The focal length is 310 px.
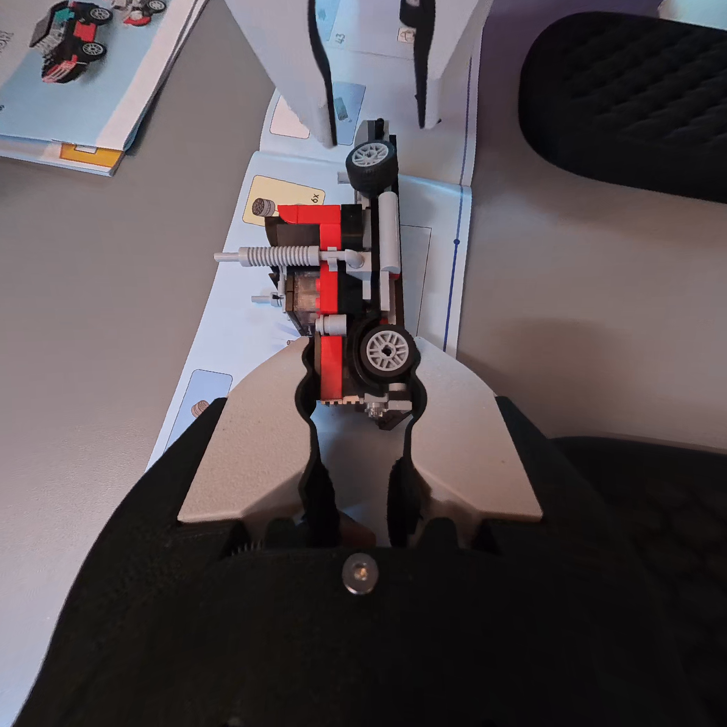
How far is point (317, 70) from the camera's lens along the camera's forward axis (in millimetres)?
89

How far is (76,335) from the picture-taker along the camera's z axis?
0.146m

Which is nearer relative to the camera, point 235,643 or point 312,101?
point 235,643

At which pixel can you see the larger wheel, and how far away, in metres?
(387,352), 0.111 metres

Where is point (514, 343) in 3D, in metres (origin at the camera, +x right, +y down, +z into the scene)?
(0.076, -0.010, 0.154)

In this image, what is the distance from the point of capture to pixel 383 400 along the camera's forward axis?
105mm

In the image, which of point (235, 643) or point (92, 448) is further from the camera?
point (92, 448)

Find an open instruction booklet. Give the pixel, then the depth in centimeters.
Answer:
(433, 275), 16.2 centimeters

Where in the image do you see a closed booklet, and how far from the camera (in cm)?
(79, 79), 18.8 cm

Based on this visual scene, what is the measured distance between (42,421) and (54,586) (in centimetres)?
6.6

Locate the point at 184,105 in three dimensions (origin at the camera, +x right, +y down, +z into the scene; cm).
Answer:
(-11.1, -16.0, 18.9)

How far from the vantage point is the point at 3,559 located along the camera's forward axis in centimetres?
11.9

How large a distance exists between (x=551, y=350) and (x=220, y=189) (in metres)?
0.199

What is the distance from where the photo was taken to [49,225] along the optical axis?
162 millimetres

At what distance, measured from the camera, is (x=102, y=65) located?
192 mm

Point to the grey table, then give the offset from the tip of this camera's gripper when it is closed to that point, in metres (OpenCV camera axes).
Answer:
[98, 314], offset (-0.129, -0.014, 0.005)

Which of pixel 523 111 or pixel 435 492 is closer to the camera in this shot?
pixel 435 492

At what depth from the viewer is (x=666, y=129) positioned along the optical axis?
17.1cm

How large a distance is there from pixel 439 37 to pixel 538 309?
0.120m

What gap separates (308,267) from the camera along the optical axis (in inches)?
4.62

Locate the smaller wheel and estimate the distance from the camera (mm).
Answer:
(372, 163), 118 mm

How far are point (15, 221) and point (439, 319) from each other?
0.751ft
